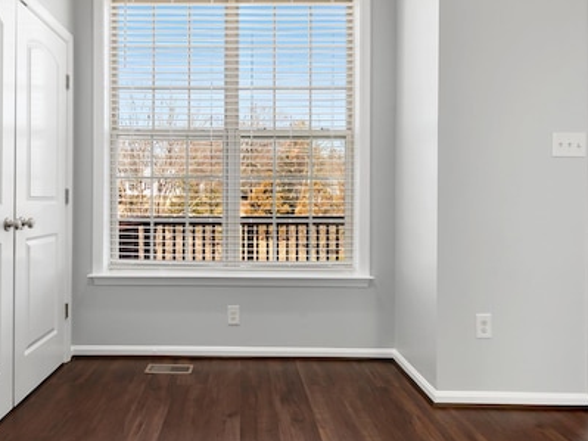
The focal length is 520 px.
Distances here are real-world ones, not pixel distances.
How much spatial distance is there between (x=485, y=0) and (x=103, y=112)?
7.56ft

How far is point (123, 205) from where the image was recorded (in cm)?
334

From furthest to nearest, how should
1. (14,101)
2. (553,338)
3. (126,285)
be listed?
(126,285)
(553,338)
(14,101)

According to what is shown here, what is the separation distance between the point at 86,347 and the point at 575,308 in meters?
2.80

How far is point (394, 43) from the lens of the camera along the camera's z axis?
3.35 m

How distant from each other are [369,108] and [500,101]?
2.91ft

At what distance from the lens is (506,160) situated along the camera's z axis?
2.70 metres

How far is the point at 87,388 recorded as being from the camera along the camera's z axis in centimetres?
273

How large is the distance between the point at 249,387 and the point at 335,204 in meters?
1.30

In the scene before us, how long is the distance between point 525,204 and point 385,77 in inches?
47.1

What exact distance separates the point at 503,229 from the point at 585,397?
0.92m

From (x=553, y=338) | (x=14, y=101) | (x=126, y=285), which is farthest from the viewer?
(x=126, y=285)

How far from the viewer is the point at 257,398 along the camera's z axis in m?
2.70

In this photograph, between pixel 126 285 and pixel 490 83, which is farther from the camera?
pixel 126 285

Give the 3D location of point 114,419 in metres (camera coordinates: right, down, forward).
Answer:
(-0.84, 0.92, 2.37)

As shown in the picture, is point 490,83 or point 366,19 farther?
point 366,19

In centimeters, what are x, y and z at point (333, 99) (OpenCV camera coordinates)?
(26, -80, 342)

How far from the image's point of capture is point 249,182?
3405 mm

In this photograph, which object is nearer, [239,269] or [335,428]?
[335,428]

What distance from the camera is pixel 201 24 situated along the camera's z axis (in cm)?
331

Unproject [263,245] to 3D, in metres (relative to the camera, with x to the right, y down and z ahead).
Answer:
(-0.21, 0.16, 3.44)

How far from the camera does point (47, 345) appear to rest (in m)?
2.84

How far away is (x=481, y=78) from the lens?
267cm
